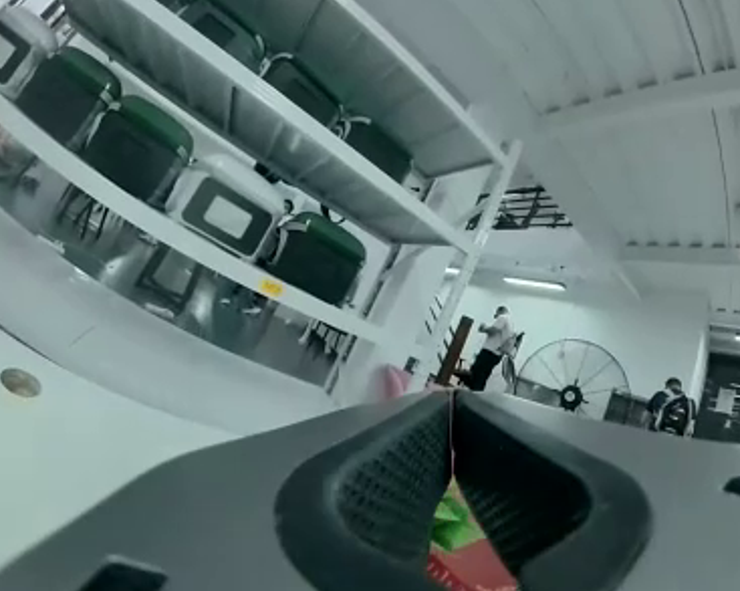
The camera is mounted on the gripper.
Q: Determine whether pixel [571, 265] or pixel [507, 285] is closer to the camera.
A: pixel [571, 265]
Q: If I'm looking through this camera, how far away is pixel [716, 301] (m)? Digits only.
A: 2.67
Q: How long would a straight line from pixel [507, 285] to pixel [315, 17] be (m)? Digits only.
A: 5.34
